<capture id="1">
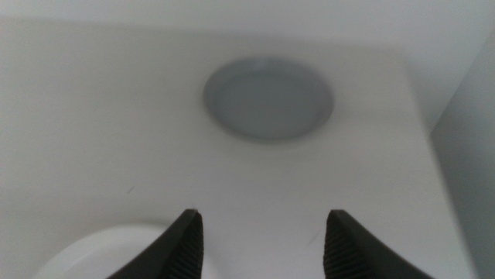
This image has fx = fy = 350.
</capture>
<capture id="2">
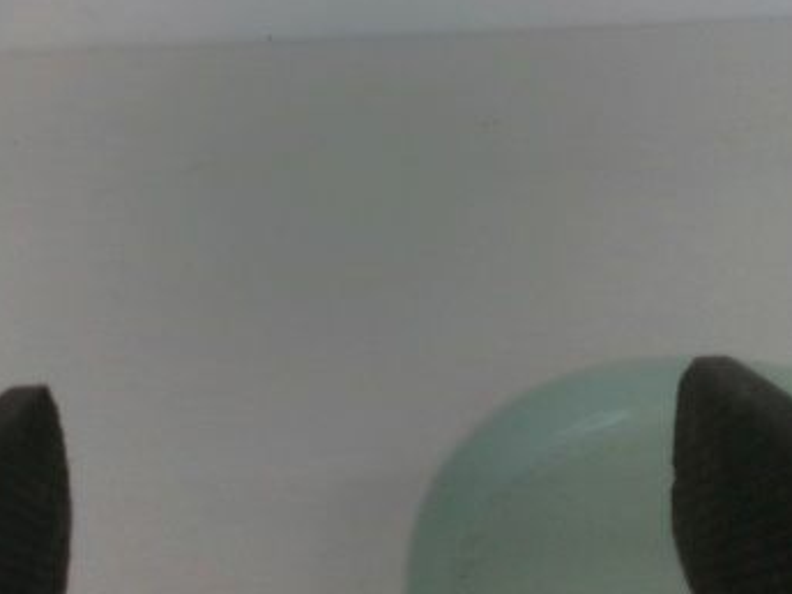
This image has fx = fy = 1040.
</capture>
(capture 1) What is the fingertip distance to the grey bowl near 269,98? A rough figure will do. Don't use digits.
Thirty-nine centimetres.
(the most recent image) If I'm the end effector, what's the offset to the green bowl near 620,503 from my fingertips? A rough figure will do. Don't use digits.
Right: eight centimetres / down: thirteen centimetres / forward: sixteen centimetres.
